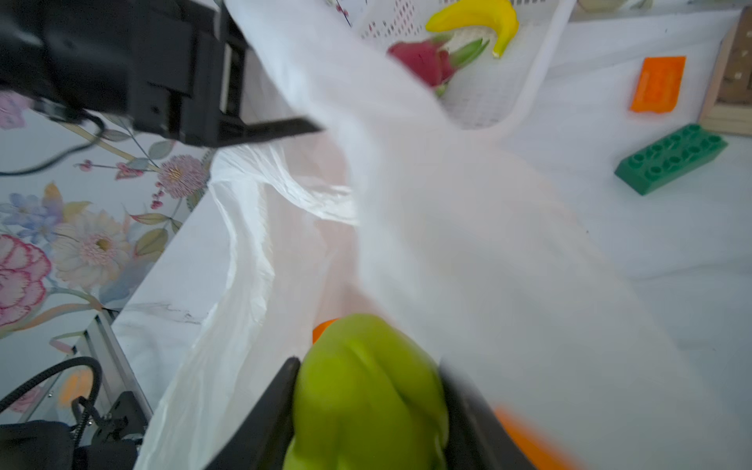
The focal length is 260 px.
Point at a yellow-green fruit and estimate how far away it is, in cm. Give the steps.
Position in the image: (369, 407)
Edges: (294, 392), (442, 392)
Size in the image = 442 - 294 = 148 px
True size ≈ 4.3 cm
Distance from the camera = focal length × true size / size in the image = 260 × 4.3 / 148 = 7.6 cm
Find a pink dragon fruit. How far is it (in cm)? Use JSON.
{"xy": [429, 61], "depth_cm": 32.6}
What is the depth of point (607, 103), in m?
0.294
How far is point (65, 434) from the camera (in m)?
0.274
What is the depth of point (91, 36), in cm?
11.3
